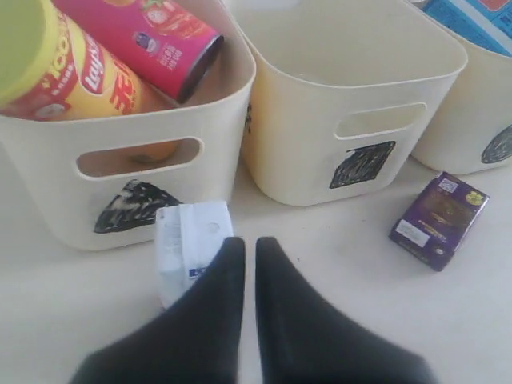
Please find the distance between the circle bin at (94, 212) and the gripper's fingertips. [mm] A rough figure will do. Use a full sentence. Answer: The straight-line distance between the gripper tips and the circle bin at (94, 212) is 204 mm.
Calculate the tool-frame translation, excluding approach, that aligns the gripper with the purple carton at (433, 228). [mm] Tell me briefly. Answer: Move 150 mm right and 89 mm down.
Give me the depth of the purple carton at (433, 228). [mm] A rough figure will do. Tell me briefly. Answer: The scene depth at the purple carton is 337 mm.
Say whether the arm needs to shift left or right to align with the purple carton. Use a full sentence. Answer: In this image, the purple carton sits on the gripper's right.
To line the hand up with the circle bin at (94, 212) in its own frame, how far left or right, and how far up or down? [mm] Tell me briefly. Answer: The gripper should go 117 mm left and 55 mm down.
